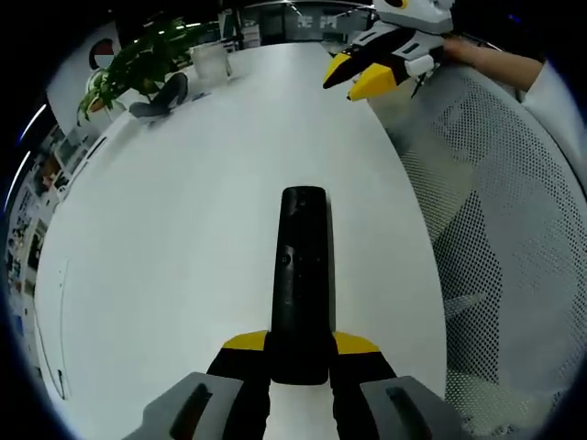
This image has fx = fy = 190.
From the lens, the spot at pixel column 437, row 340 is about 113 millimeters away.
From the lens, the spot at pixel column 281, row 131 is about 226 millimeters away.
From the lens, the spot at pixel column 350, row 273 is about 143 millimeters away.
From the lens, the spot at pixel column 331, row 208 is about 169 millimeters away.
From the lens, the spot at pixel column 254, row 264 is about 148 millimeters away.
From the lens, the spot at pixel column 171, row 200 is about 182 millimeters away.
